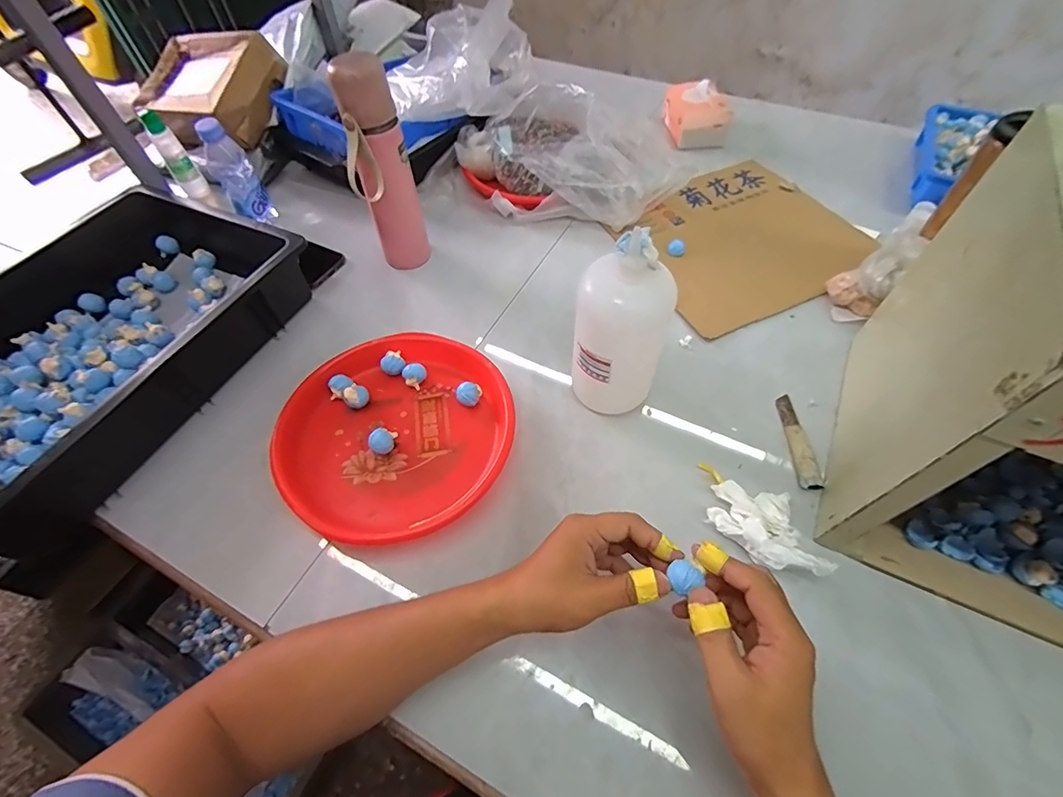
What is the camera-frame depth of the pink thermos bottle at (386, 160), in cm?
61.0
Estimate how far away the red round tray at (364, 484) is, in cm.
52.6
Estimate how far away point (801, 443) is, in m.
0.518
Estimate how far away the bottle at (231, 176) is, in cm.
70.5
